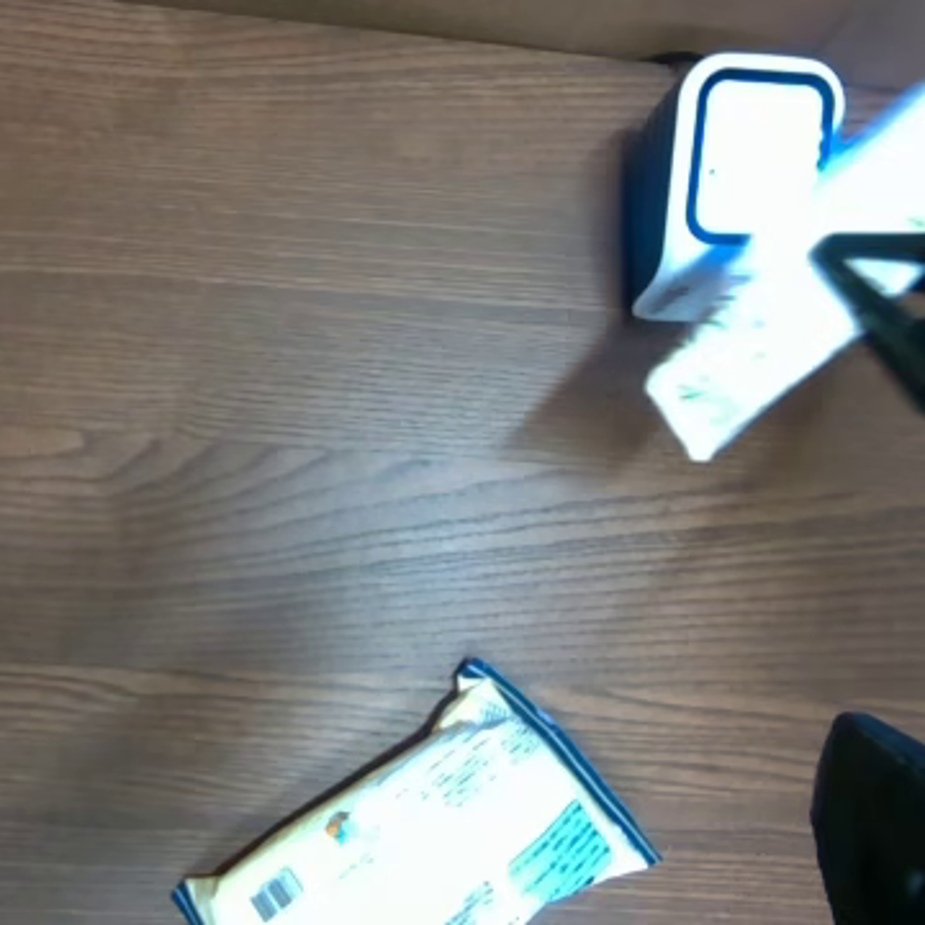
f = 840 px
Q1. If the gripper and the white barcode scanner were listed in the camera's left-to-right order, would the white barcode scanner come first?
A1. no

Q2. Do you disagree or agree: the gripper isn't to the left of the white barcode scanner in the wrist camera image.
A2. disagree

